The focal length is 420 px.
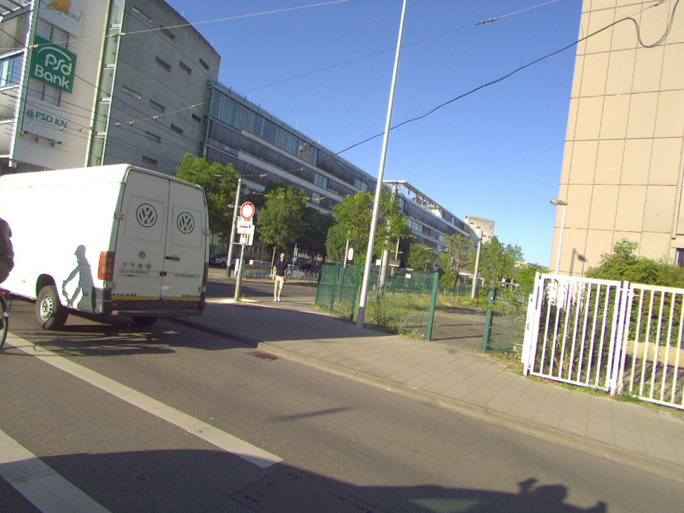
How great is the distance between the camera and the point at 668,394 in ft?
26.5

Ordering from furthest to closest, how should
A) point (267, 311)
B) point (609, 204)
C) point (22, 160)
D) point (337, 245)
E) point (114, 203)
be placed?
point (337, 245)
point (22, 160)
point (609, 204)
point (267, 311)
point (114, 203)

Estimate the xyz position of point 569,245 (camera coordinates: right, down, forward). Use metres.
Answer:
(12.29, -0.58, 22.98)

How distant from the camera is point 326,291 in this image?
15.7 m

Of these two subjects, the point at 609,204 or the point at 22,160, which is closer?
the point at 609,204

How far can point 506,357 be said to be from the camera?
9.72 metres

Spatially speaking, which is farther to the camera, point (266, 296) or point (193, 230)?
point (266, 296)

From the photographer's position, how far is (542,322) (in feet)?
31.8

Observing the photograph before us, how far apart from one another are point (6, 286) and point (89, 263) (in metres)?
1.01

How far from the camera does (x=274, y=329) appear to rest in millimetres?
9307

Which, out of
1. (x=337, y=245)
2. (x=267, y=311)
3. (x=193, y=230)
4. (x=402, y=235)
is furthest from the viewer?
(x=337, y=245)

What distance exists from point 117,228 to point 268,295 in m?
14.6

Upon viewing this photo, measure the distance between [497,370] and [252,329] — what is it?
509cm

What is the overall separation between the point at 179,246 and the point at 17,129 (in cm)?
4155

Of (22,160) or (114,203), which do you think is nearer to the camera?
(114,203)

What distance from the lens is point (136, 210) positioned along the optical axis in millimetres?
5936

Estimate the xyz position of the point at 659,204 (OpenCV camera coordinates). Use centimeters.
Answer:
(1576, -244, 2123)

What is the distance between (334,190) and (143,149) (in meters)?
38.4

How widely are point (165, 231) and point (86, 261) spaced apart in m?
1.14

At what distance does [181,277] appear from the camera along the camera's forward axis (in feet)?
21.7

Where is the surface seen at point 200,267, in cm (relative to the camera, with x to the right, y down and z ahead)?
(-233, 18, 691)

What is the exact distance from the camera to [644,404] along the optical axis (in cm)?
712

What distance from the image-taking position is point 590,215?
22688 mm
